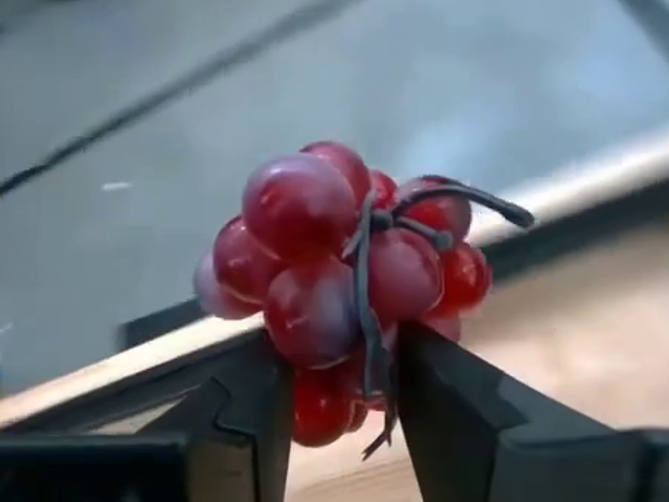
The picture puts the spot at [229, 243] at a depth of 0.100 meters.
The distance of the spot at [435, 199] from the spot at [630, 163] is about 0.182 meters.
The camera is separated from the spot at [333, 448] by 0.239 meters.
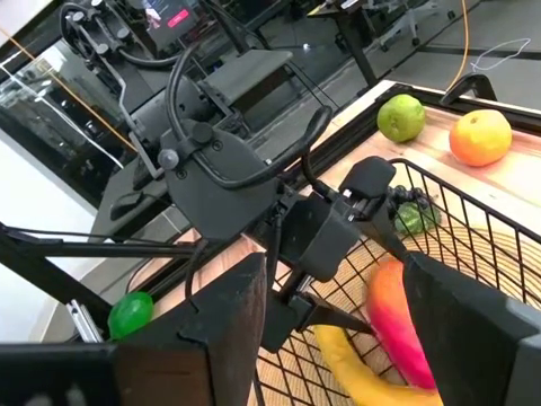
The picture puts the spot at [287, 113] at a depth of 3.703 meters.
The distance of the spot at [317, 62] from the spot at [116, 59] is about 3.608 meters.
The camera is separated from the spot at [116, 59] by 0.296 meters.
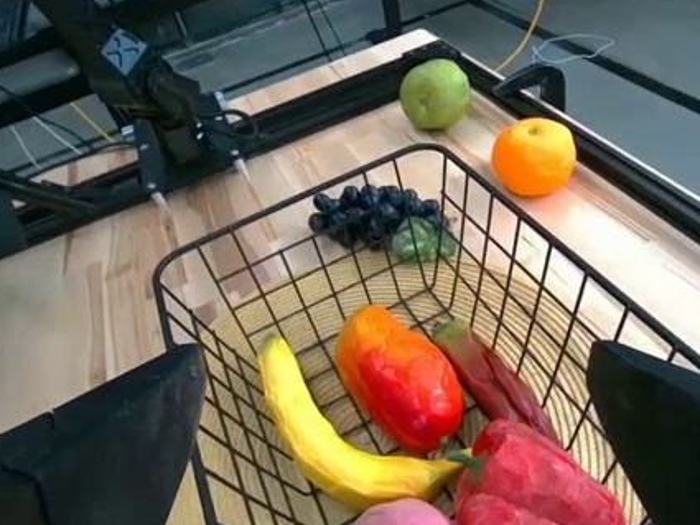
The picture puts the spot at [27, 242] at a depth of 0.640 meters.
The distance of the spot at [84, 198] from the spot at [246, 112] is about 0.250 meters.
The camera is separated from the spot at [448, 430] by 0.330 meters.
